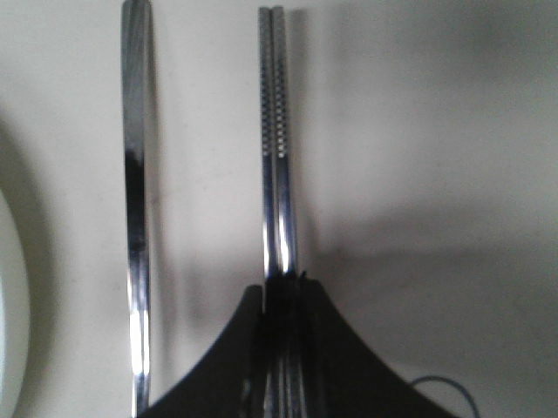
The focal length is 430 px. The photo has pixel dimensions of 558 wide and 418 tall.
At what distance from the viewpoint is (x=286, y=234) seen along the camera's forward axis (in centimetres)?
13.0

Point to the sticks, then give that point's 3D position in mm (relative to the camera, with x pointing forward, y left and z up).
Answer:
[279,165], at (130, -1, 10)

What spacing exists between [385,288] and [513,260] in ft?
0.117

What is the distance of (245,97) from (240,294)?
0.063m

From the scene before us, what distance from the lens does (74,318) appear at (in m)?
0.150

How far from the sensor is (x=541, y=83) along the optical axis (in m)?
0.118

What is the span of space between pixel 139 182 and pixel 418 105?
9.0 cm

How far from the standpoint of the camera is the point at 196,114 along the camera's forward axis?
0.455 ft

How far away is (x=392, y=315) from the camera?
0.420 feet

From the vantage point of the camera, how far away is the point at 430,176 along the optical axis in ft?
0.409

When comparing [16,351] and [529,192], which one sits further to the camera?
[16,351]

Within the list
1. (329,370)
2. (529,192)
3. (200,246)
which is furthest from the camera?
(200,246)

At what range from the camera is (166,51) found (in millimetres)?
140

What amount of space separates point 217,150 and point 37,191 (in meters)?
0.067

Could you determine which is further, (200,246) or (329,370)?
(200,246)

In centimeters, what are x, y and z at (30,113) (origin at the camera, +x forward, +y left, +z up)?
(15.1, 8.5, 3.0)

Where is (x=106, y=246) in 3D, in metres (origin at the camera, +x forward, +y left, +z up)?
(0.147, 0.058, -0.016)

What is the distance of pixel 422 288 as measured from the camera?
12.6 centimetres

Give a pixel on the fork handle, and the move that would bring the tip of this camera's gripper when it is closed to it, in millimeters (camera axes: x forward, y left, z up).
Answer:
(136, 200), offset (24, 49, 31)
